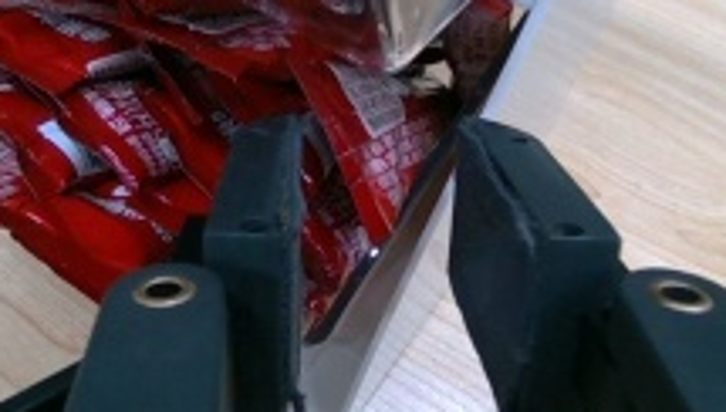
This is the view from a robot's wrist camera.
Which is further into the scene, the surface at 126,62 or the surface at 575,194?
the surface at 126,62

If I'm looking through this camera, how far away is the red sachets at 62,113? Report lengths in mm. Don't use digits.
one hundred twenty-three millimetres

Can you estimate how far the red sachets at 62,113 is from the surface at 92,21? Report lengths in mm. Don't use digits.
twenty-two millimetres

Compared with the surface at 437,153, is the surface at 396,278 closer to the camera? Reply YES or NO.
NO

Report the depth value at the surface at 65,211. Report lengths in mm. Don't use digits.
one hundred seventeen millimetres

Ranking the surface at 504,143 and the surface at 92,21 by distance from the camera, which comes out farther?
the surface at 92,21

how far between the surface at 575,194 and the surface at 504,143
Report lengths in mm. Don't use digits.
fifteen millimetres

What is the true 3D distance from the surface at 437,153 to the surface at 65,211? Report lengths in mm. Don't use digits.
sixty-three millimetres

